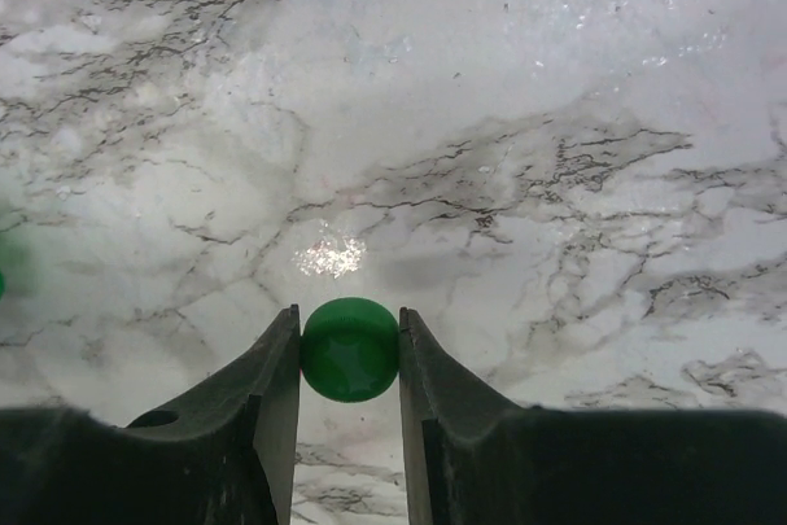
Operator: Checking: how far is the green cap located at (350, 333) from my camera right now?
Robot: approx. 5.6 in
